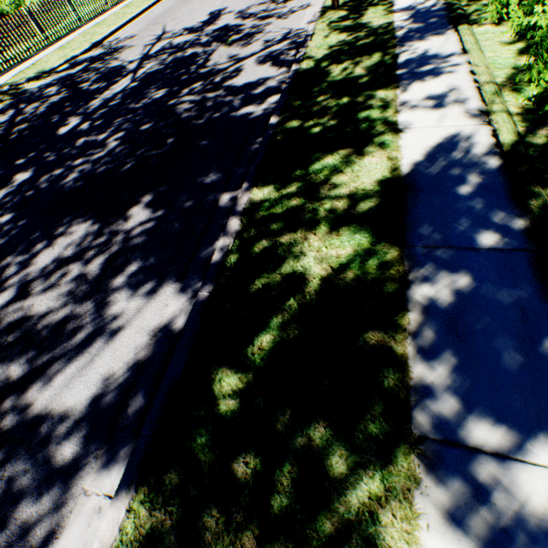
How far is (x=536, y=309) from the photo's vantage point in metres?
2.28

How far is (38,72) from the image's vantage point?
9734 millimetres

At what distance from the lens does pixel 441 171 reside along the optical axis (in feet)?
11.1

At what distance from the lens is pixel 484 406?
198cm

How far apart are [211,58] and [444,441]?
9.57m

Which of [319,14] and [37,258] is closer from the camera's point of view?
[37,258]

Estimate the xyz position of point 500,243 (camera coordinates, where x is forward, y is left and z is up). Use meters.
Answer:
(2.69, -2.22, 0.30)

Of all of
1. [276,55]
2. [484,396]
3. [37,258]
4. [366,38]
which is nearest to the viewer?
[484,396]

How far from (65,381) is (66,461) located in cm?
75

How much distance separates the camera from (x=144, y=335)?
9.69 ft

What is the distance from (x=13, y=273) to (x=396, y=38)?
836cm

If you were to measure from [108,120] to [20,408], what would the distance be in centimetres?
630

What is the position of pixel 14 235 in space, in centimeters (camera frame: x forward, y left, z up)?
(442, 419, 61)

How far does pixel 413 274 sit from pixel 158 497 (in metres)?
2.82

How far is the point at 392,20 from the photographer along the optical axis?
21.2 ft

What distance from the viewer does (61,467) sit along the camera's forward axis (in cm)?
235

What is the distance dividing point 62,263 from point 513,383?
5.16 meters

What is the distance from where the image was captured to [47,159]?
5.79m

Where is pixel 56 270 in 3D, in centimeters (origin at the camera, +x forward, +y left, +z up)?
(378, 299, 5)

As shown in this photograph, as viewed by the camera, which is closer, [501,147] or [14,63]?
[501,147]

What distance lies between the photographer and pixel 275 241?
322 centimetres

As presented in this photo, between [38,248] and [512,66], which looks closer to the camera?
[38,248]

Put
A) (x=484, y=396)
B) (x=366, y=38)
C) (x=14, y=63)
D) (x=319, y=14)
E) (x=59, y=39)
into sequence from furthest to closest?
(x=59, y=39), (x=14, y=63), (x=319, y=14), (x=366, y=38), (x=484, y=396)
